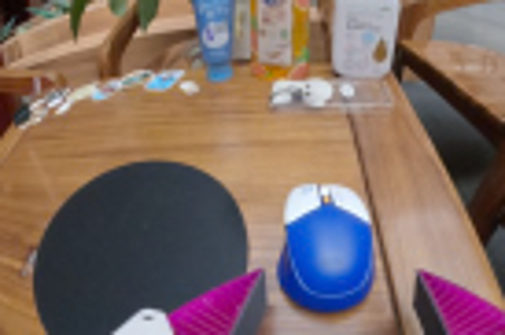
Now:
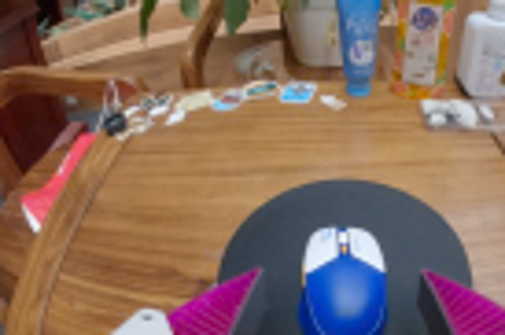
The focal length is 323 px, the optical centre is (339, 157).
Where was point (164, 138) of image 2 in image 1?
[49, 126]
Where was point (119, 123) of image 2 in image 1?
[25, 115]
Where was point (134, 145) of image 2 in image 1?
[31, 133]
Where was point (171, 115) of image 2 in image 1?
[61, 106]
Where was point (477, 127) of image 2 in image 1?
[328, 105]
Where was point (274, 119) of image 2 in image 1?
[131, 106]
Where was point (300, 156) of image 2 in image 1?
[135, 139]
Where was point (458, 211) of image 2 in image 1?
[263, 196]
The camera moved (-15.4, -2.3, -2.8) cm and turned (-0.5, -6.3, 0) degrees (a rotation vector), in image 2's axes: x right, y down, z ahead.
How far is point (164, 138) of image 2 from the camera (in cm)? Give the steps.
Match in image 1: (49, 126)
Lens distortion: too large to triangulate
Depth by eye ≈ 40.3 cm
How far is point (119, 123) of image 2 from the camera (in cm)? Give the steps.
Match in image 1: (25, 115)
Lens distortion: too large to triangulate
Depth by eye ≈ 41.2 cm
